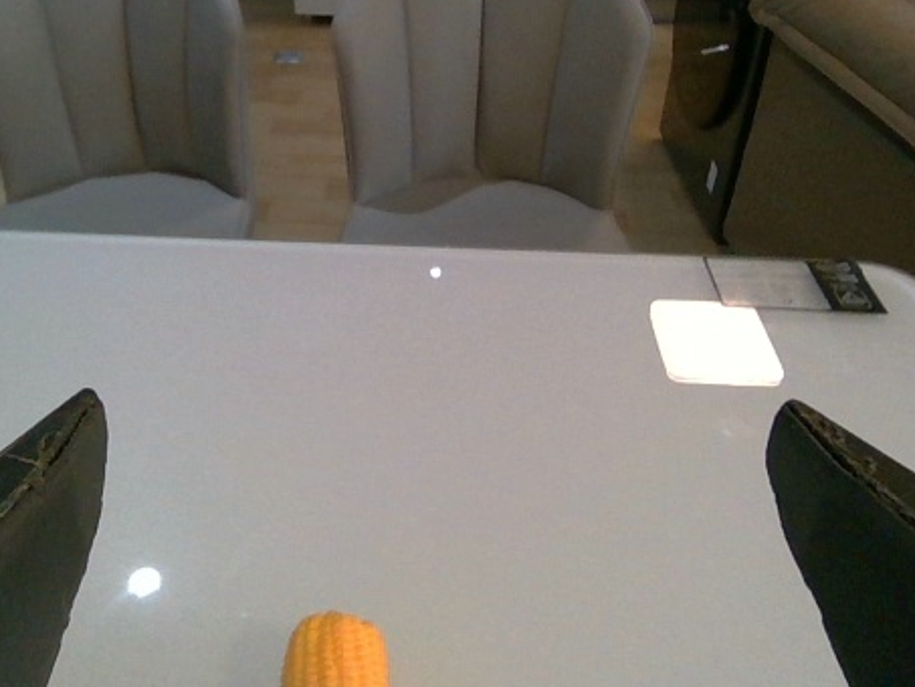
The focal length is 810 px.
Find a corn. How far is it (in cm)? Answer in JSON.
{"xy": [336, 659], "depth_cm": 36.0}
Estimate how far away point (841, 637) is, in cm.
8.9
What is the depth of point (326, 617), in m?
0.388
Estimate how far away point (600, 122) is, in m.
1.138
